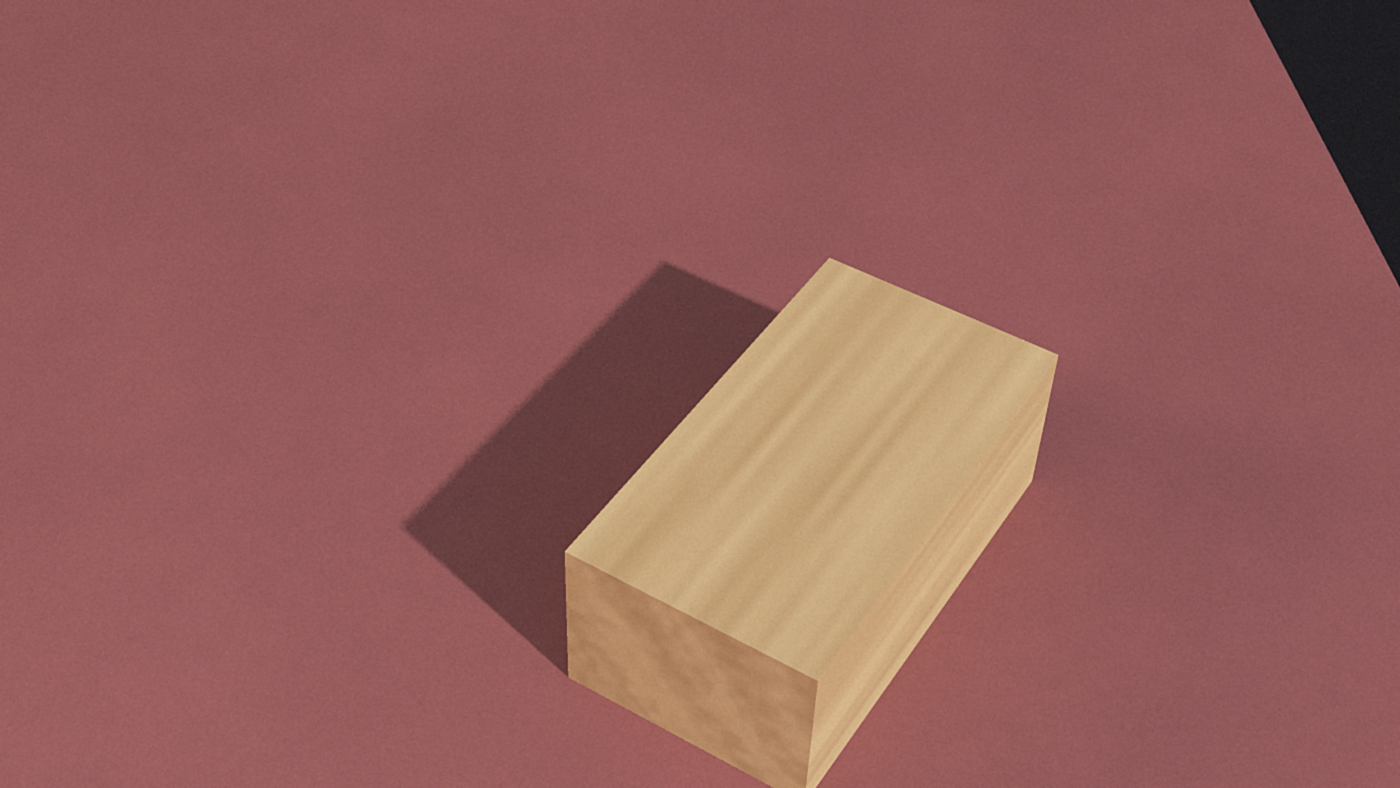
how far the block @ (806, 524) from point (458, 288)
No need to be exact.
About 9 centimeters.

what depth is point (1061, 482) at
No need to be exact.
About 29 centimeters.

What depth does the camera see the block @ (806, 524) at? No need to be exact.
About 25 centimeters.

Depth check: which is nearer the camera, point (900, 545) or point (458, 288)?
Point (900, 545).

